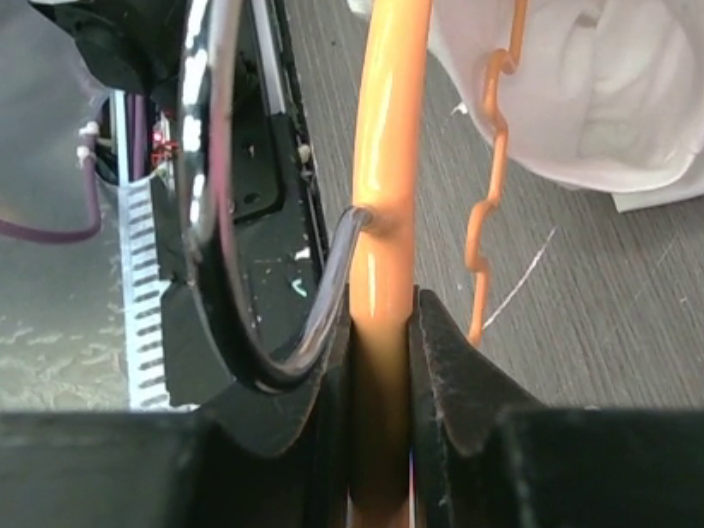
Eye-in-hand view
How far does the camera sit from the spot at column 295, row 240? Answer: Roughly 41.0 cm.
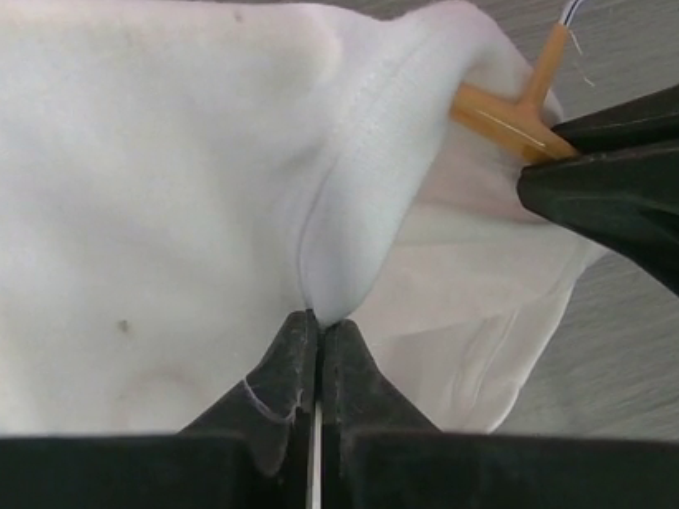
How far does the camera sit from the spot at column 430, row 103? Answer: Roughly 13.1 cm.
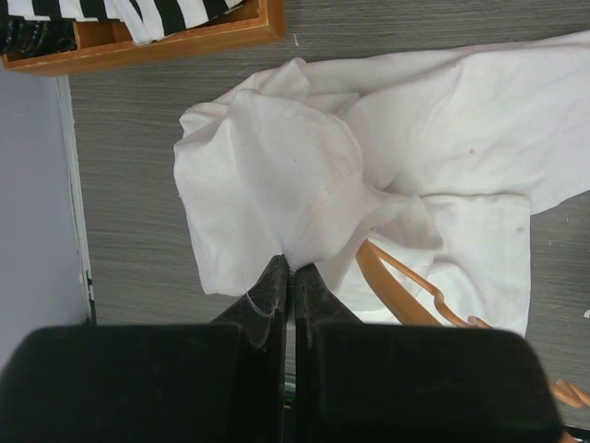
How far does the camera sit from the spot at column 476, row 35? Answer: Roughly 27.8 cm.
